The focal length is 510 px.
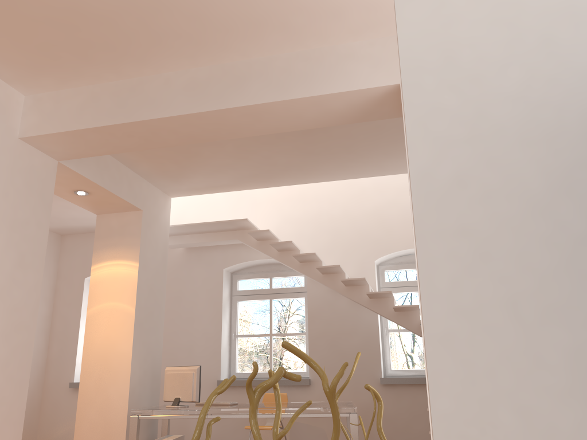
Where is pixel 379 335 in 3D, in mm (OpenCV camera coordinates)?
(1169, 1576, 6935)

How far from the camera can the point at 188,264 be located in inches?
312

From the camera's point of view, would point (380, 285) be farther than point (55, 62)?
Yes

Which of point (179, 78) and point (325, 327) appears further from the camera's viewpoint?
point (325, 327)

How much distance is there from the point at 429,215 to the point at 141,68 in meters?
3.73

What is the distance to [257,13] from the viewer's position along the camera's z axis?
11.3 ft

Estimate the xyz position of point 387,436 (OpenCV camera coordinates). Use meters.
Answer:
(1.21, 2.80, 6.55)

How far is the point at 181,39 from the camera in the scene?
369 cm

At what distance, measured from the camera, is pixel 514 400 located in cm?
68

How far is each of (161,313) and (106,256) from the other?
0.99m

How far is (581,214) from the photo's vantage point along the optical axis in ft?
2.37

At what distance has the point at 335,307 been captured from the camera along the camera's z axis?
718 centimetres

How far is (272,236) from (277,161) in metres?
1.36

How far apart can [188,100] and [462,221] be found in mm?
3499

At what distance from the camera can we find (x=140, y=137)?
169 inches

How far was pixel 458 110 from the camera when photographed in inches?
31.8

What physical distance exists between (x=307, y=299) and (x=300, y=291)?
416mm

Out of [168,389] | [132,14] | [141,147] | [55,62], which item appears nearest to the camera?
[132,14]

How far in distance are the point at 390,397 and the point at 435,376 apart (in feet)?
21.1

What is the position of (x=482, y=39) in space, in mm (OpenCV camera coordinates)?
(311, -296, 834)

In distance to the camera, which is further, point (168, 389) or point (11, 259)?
point (168, 389)

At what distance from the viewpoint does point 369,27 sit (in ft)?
11.8

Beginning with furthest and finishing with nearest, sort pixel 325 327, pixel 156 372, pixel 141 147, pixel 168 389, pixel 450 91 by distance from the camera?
pixel 325 327 > pixel 156 372 > pixel 168 389 > pixel 141 147 > pixel 450 91
